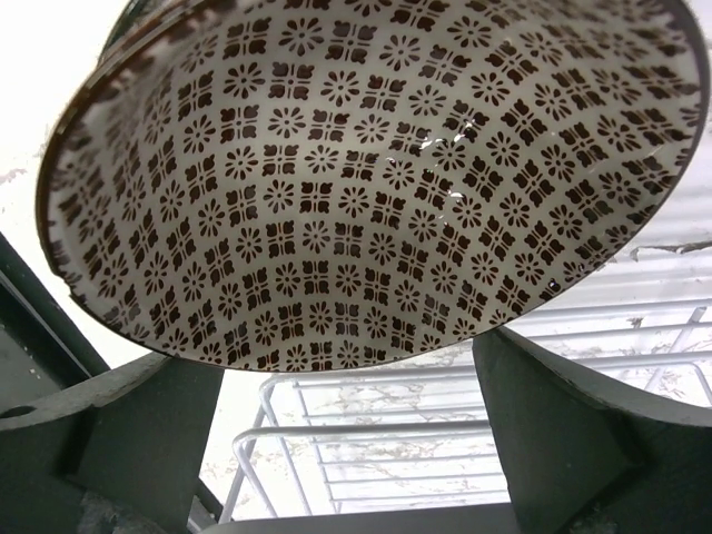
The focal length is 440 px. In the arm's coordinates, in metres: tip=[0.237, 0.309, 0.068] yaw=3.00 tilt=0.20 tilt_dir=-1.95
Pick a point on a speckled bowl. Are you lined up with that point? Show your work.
Speckled bowl: pixel (394, 216)
Spot straight below the gripper: (348, 328)
Gap right in the picture ≈ 0.015 m
Gap up in the picture ≈ 0.038 m
Picture right, in the arm's axes = (cos(yaw), sin(yaw)) = (cos(3.00), sin(3.00)) = (-0.990, 0.141)
Picture up, in the arm's axes = (-sin(yaw), cos(yaw)) = (-0.141, -0.990)
Move = gap right × picture right + gap up × picture up = 0.015 × (-0.990, 0.141) + 0.038 × (-0.141, -0.990) = (-0.020, -0.036) m
Goal = tip + move = (0.237, 0.309) + (-0.020, -0.036) = (0.217, 0.273) m
Length of the move = √((-0.020)² + (-0.036)²) = 0.041 m
Lined up (within 0.02 m)? 0.041 ≥ 0.02, so no
